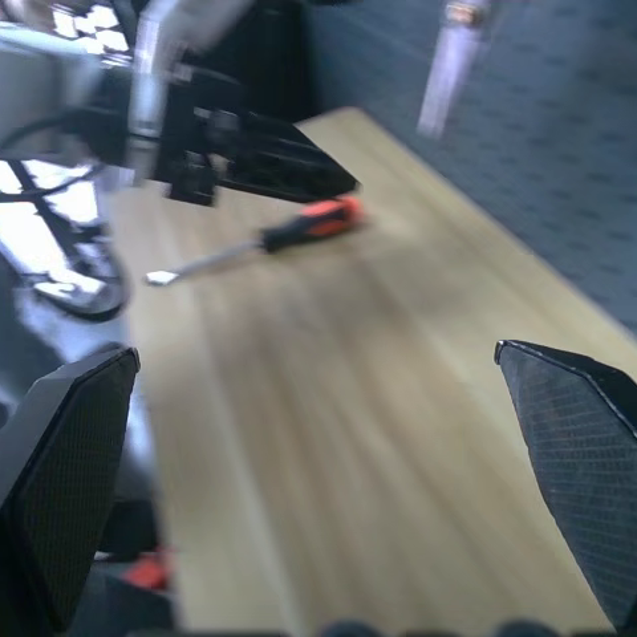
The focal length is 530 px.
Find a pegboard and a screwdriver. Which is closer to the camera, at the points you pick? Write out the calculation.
Pegboard: pixel (572, 140), depth ≈ 30.1 cm
Screwdriver: pixel (324, 219), depth ≈ 41.8 cm
Comparison: 30.1 < 41.8
Closer: pegboard
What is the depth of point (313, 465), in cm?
29.0
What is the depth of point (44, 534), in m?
0.07
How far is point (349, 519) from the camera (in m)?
0.27
